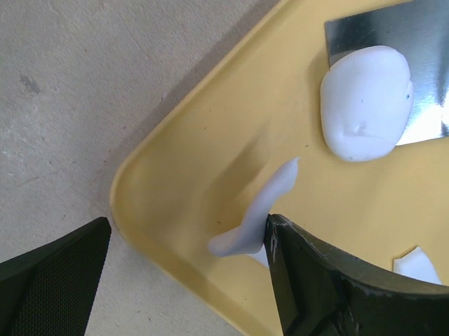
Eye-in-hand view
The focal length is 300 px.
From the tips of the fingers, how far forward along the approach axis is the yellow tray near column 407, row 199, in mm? roughly 27 millimetres
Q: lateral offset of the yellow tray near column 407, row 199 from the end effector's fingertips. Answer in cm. 13.1 centimetres right
